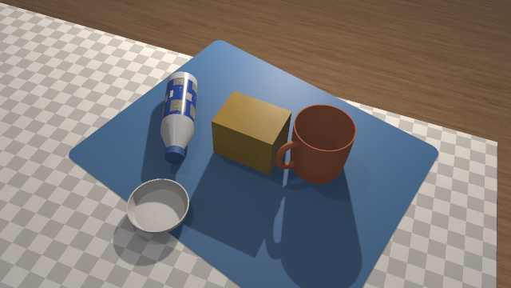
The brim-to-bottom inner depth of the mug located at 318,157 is 83 millimeters.
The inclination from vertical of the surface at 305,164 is 2 deg.
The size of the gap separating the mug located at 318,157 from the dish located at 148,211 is 138 millimeters.
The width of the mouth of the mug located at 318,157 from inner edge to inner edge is 89 millimeters.
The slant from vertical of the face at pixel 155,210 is 90 deg.
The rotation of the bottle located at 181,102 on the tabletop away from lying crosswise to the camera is 88 deg.
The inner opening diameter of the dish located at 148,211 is 84 millimeters.
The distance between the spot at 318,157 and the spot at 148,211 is 258 millimeters.
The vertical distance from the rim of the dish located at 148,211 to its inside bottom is 17 millimeters.
